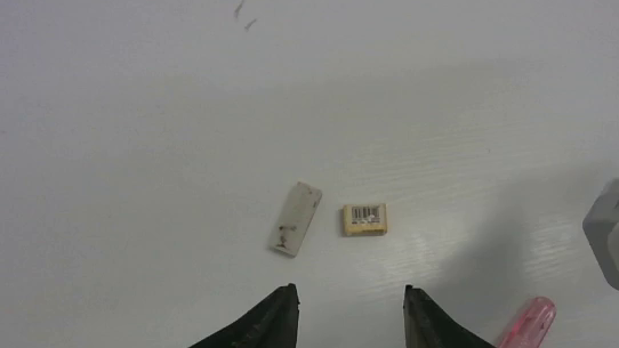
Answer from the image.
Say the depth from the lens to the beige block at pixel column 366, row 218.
335 millimeters
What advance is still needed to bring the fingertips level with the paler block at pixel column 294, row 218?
146 millimeters
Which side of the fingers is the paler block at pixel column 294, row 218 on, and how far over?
left 48 millimeters
